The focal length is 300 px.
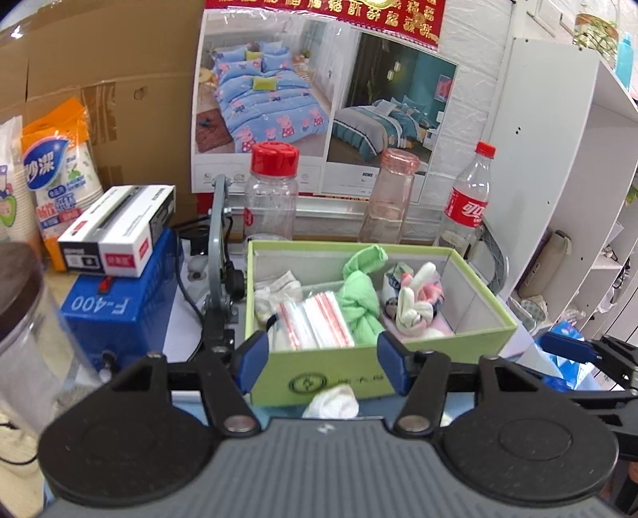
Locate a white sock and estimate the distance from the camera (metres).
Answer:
(333, 403), 0.227 metres

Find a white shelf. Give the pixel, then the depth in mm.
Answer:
[558, 159], 336 mm

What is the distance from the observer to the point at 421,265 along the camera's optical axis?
0.388 meters

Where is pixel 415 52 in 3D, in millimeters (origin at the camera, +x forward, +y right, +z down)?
(362, 135, -331)

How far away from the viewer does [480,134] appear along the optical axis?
1.595 feet

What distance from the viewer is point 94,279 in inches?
9.22

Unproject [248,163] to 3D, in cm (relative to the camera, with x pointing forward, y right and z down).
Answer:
(40.8, -11.8, -15.0)

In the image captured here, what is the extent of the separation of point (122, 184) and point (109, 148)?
0.217 feet

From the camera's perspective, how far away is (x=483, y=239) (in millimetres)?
438

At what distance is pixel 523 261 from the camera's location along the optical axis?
428mm

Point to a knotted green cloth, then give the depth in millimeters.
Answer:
[359,295], 329 millimeters

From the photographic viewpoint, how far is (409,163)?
0.351 meters

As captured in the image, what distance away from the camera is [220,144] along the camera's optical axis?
37.8 centimetres

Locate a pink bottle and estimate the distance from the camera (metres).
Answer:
(389,195), 0.380 metres

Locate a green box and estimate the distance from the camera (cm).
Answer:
(339, 379), 24.7 cm

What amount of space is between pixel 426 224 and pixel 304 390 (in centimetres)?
34.9

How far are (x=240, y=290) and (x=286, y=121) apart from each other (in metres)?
0.244

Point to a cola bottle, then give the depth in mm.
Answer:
(467, 199), 390 mm

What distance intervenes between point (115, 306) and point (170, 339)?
3.59 inches

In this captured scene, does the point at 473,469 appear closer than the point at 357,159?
Yes

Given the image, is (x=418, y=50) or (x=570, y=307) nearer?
(x=418, y=50)

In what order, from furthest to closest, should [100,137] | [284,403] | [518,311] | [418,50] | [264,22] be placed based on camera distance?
[518,311], [418,50], [100,137], [264,22], [284,403]

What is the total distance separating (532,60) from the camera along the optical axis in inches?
13.06
